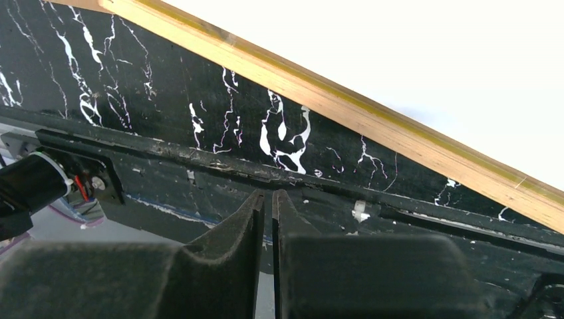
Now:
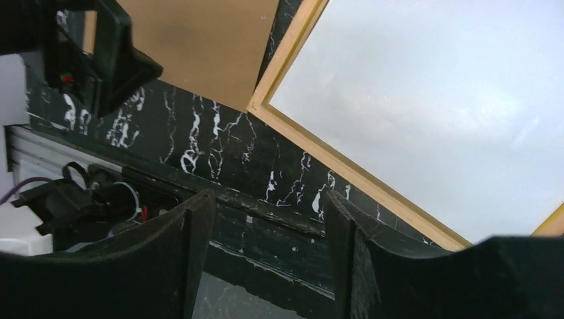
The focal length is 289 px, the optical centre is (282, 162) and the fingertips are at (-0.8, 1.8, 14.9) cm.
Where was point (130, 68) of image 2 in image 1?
out of view
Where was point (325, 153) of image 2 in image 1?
[244, 56]
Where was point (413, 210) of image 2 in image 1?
[420, 135]
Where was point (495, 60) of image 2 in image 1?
out of view
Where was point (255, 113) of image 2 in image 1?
[116, 11]
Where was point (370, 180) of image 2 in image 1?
[331, 92]
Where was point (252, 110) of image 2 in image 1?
[109, 5]
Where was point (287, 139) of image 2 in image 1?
[183, 48]
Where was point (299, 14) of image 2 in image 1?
out of view
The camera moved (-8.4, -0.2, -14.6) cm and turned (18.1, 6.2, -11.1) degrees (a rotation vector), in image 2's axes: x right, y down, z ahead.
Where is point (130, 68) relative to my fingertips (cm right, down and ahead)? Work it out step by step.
In image 1: out of view, so can't triangulate
Estimated depth ≈ 23.5 cm
Right of the camera ≈ -12.5 cm
Down from the camera ≈ -7.7 cm
Offset = (right, down, depth) - fingertips = (-12.5, -7.7, 23.5) - (-0.8, 1.8, 14.9) = (-11.7, -9.5, 8.6) cm
Between the fingers? no
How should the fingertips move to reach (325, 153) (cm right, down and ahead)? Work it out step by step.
In image 1: (244, 56)
Lens distortion: small
Corrected for the turn = (244, 56) rotated by (-18.1, -6.2, 11.1) degrees = (227, 142)
Parallax in x = 227 - 325 = -98 px
Pixels from centre = 227 - 282 = -55 px
Depth = (focal length × move right - pixels from centre × move ahead) / parallax = (289 × (-8.4) - (-55) × (-14.6)) / (-98) = (-2427.6 - 803) / (-98) = -3230.6 / (-98) = 33.0 cm
Right of the camera = (x - centre x) × depth / focal length = (325 - 282) × 33.0 / 289 = 4.9 cm
Down from the camera = (y - centre y) × depth / focal length = (153 - 162) × 33.0 / 289 = -1.0 cm
Offset = (right, down, depth) - fingertips = (4.9, -1.0, 33.0) - (-0.8, 1.8, 14.9) = (5.7, -2.8, 18.1) cm
Between the fingers? no
